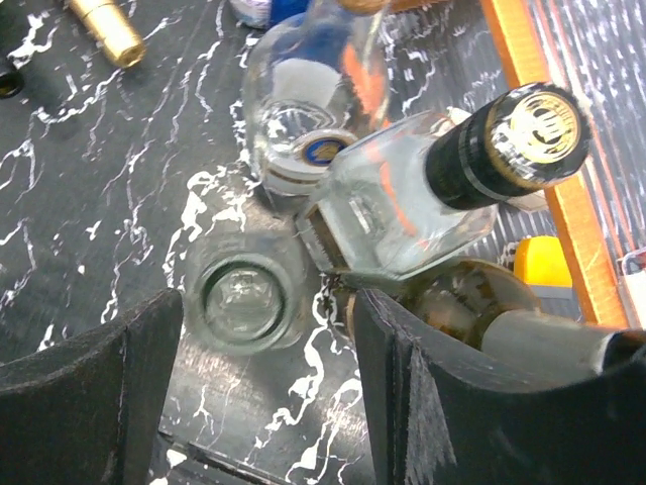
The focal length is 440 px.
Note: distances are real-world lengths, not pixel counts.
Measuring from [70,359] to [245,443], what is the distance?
32.4 centimetres

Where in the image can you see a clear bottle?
(244,298)

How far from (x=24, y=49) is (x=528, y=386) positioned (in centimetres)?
44.8

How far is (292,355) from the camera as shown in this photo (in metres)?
0.378

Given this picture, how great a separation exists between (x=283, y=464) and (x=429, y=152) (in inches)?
12.44

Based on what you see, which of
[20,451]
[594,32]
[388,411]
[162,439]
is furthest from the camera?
[594,32]

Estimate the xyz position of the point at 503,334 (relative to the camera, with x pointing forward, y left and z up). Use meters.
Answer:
(0.161, -0.064, -0.033)

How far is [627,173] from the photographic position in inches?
16.69

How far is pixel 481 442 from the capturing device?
5.8 cm

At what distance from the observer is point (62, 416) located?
65mm

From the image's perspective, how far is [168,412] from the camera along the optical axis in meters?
0.358

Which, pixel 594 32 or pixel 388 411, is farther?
pixel 594 32

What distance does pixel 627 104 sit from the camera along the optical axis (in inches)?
17.07

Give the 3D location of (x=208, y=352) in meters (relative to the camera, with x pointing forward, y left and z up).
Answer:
(0.366, 0.098, -0.093)

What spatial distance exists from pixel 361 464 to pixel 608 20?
48.0cm

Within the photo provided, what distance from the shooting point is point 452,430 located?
0.067m

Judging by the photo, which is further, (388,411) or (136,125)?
(136,125)

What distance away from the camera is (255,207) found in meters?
0.381
